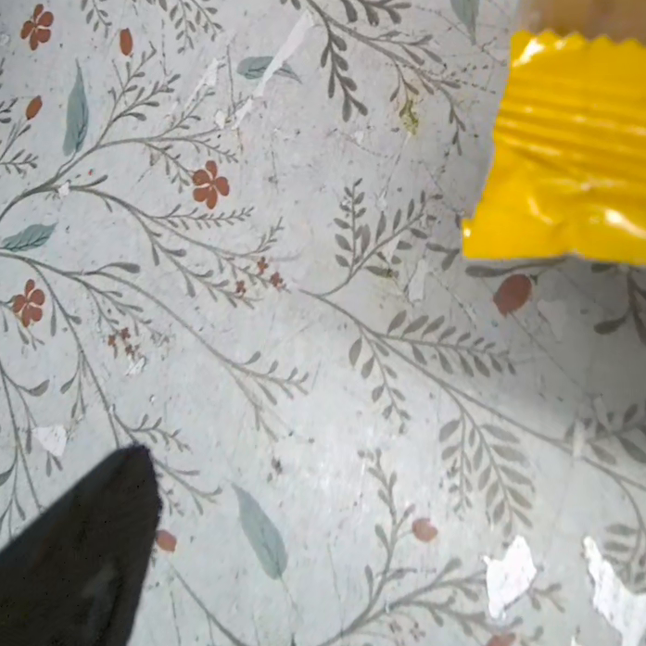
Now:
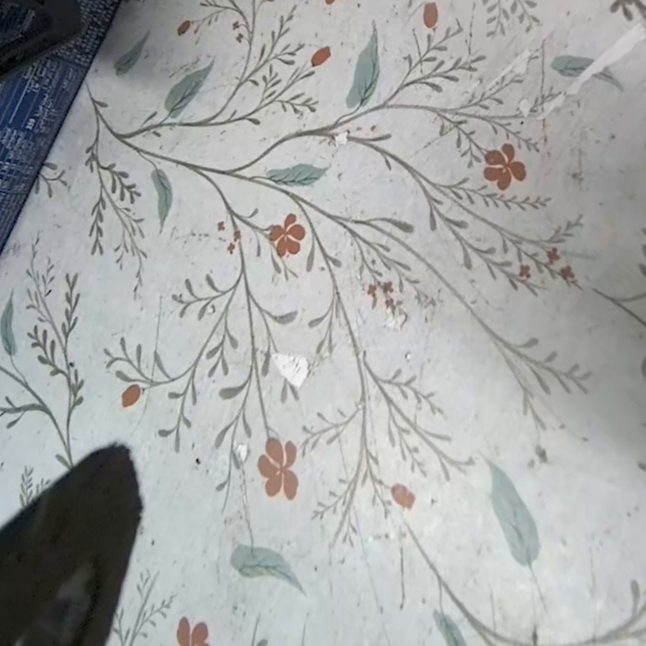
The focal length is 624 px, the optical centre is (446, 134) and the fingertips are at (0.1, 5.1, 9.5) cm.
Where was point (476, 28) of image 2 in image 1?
[168, 46]
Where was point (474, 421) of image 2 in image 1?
[216, 448]
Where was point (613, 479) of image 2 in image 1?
[338, 473]
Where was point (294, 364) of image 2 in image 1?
[53, 434]
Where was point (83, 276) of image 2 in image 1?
out of view
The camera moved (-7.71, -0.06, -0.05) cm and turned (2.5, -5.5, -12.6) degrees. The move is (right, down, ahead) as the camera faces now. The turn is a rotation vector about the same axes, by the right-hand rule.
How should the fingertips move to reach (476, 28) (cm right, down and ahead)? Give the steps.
Same point in image 1: (168, 46)
Lens distortion: small
With the camera's turn undone = (168, 46) rotated by (-2.5, 5.5, 12.6) degrees = (260, 26)
Shift in x = 260 − 476 = -216 px
Pixels from centre = 260 − 446 = -186 px
Depth = (focal length × move right − pixels from centre × move ahead) / shift = (624 × (-7.71) − (-186) × (-0.05)) / (-216) = (-4811.04 − 9.3) / (-216) = -4820.34 / (-216) = 22.3 cm
Right of the camera ≈ 1.1 cm
Down from the camera ≈ -3.5 cm
Offset = (right, down, depth) − fingertips = (1.1, -3.5, 22.3) − (0.1, 5.1, 9.5) = (1.0, -8.6, 12.8) cm
Between the fingers? no
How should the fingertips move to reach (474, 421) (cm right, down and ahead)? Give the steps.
Same point in image 1: (216, 448)
Lens distortion: small
With the camera's turn undone = (216, 448) rotated by (-2.5, 5.5, 12.6) degrees = (213, 420)
Shift in x = 213 − 474 = -261 px
Pixels from centre = 213 − 446 = -233 px
Depth = (focal length × move right − pixels from centre × move ahead) / shift = (624 × (-7.71) − (-233) × (-0.05)) / (-261) = (-4811.04 − 11.65) / (-261) = -4822.69 / (-261) = 18.5 cm
Right of the camera ≈ 0.8 cm
Down from the camera ≈ 7.9 cm
Offset = (right, down, depth) − fingertips = (0.8, 7.9, 18.5) − (0.1, 5.1, 9.5) = (0.7, 2.8, 9.0) cm
Between the fingers? no
